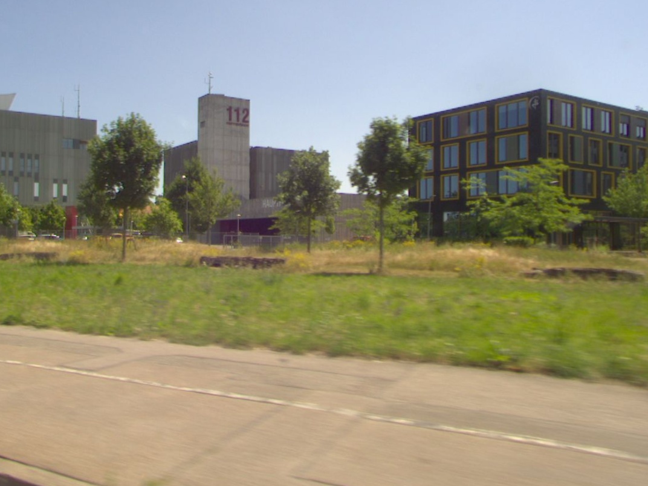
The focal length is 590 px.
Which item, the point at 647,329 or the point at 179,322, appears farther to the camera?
the point at 647,329

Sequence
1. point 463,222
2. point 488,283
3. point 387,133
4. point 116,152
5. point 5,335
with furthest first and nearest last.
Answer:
point 463,222, point 116,152, point 387,133, point 488,283, point 5,335

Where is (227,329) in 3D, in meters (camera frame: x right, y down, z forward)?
(-1.29, 1.10, 7.85)

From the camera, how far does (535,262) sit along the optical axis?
2505 cm

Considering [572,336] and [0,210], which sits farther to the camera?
[0,210]

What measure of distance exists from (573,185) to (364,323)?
210ft

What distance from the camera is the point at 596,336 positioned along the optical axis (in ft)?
26.5

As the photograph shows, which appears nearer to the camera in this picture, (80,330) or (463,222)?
(80,330)

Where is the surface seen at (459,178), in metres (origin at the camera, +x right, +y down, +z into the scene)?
(15.37, -7.28, 70.94)

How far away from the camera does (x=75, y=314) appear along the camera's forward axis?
8871 mm

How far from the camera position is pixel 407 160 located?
69.9 ft

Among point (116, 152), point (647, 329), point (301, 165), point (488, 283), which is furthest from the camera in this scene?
point (301, 165)

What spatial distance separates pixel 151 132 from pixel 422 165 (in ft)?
41.3

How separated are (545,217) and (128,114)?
25837mm

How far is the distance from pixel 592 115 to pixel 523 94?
982 centimetres

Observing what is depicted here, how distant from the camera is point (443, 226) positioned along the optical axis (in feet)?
240

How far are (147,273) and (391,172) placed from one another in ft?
30.7

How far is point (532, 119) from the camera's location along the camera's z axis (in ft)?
209

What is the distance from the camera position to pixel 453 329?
8.15 meters

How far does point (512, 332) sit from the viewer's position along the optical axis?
7.92 m

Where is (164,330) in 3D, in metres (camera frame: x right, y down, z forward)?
(-2.19, 1.16, 7.99)

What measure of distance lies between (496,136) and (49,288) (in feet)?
197

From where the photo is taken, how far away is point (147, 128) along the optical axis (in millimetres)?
26691
